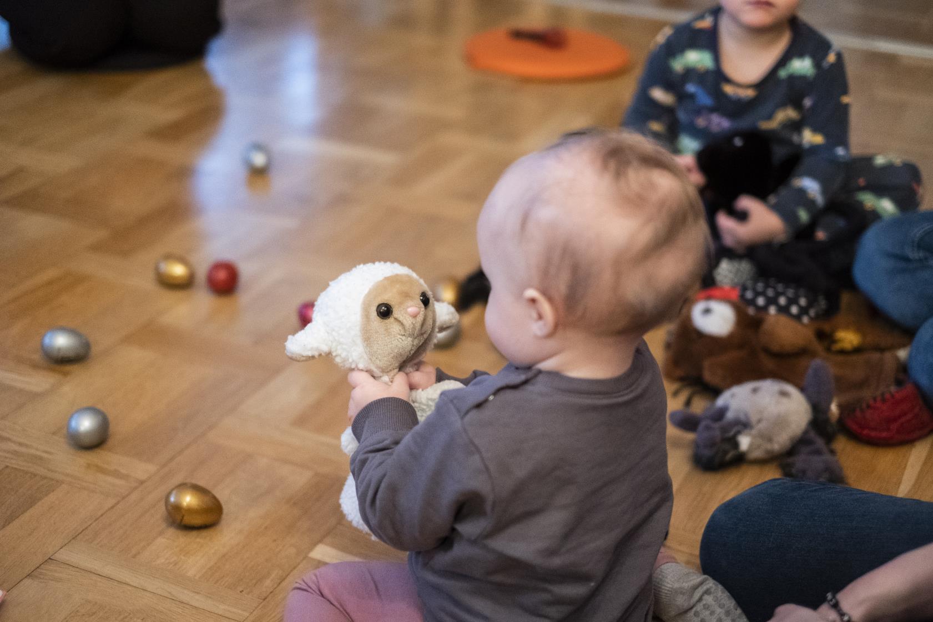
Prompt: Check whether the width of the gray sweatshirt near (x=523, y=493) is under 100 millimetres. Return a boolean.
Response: false

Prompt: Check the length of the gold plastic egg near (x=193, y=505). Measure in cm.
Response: 5.8 centimetres

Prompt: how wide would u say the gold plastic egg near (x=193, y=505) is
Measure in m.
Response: 0.040 metres

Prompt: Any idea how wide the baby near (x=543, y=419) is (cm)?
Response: 25.0 centimetres

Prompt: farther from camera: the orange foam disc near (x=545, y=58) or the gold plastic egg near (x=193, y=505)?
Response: the orange foam disc

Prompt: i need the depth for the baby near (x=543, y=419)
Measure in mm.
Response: 1101 millimetres

